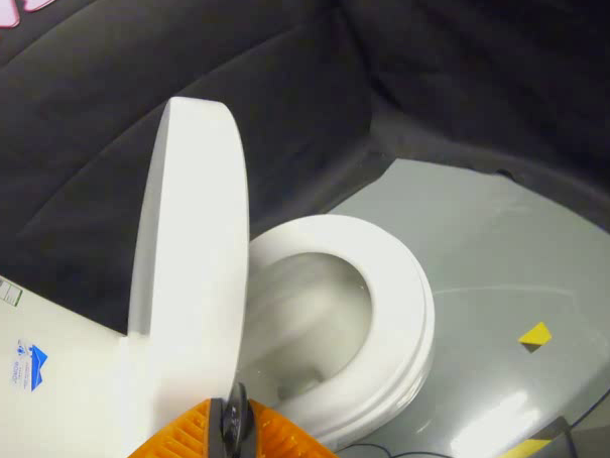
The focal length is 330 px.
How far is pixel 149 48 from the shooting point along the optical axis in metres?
0.562

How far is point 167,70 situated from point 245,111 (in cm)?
22.2

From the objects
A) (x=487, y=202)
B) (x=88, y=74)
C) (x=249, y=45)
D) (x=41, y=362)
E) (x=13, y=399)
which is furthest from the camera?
(x=487, y=202)

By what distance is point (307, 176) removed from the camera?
0.951 m

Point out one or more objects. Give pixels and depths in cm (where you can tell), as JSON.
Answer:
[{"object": "tank", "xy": [5, 378], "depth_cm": 22.7}, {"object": "seat ring", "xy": [379, 299]}, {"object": "glossy grey floor", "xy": [510, 247], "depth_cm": 67.4}, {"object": "small yellow marker", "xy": [534, 334]}, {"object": "toilet lid", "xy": [193, 247]}, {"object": "bowl", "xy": [303, 318]}]

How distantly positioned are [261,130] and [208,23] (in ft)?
1.134

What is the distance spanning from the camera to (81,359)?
0.360 m

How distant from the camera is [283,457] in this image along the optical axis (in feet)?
0.269

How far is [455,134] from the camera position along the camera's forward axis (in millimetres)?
914

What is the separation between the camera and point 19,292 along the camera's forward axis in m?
0.345

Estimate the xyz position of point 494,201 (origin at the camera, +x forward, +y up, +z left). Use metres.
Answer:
(0.789, 0.102, -0.521)

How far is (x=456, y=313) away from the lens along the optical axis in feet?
1.923

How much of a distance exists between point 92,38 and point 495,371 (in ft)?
3.504

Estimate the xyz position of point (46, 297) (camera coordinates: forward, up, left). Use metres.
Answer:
(0.710, -0.206, 0.725)

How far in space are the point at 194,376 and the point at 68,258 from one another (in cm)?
81.1

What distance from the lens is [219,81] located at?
2.245 feet

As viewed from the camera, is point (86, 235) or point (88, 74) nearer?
point (88, 74)

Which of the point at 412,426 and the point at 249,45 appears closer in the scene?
the point at 412,426
